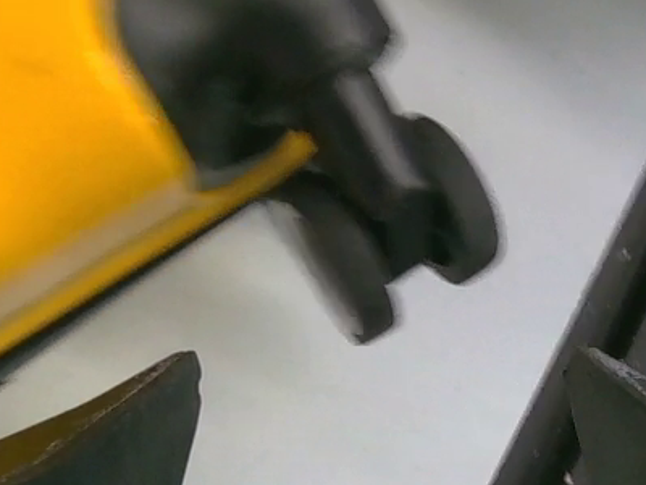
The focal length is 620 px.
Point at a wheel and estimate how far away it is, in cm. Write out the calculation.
Location: (333, 241)
Edge pixels: (292, 180), (386, 329)
Size in pixels = sqrt((386 - 292)**2 + (329 - 180)**2) = 176 px
True size ~ 5.0 cm
Depth = focal length * true size / size in pixels = 620 * 5.0 / 176 = 17.6 cm
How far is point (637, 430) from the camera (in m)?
0.11
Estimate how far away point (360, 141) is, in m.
0.16
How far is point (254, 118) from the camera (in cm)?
16.4
